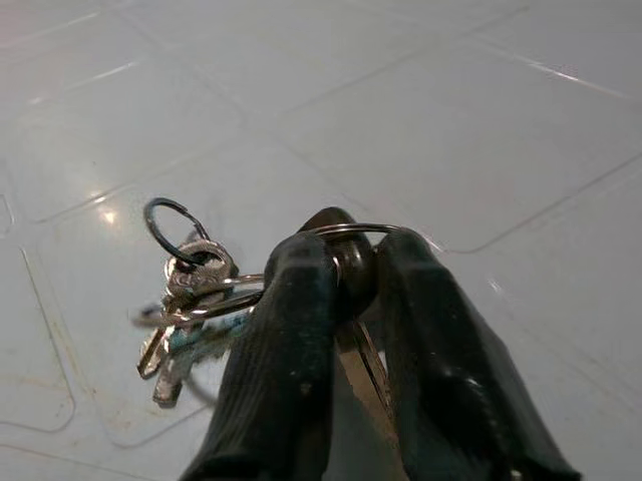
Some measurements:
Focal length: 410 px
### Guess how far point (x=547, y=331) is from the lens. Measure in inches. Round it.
4 in

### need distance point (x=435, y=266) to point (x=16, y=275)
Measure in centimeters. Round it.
14 cm

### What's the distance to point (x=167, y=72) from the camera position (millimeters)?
219 mm

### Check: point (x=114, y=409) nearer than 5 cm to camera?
no

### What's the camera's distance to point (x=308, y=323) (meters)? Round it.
0.06 m

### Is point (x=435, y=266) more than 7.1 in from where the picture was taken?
no

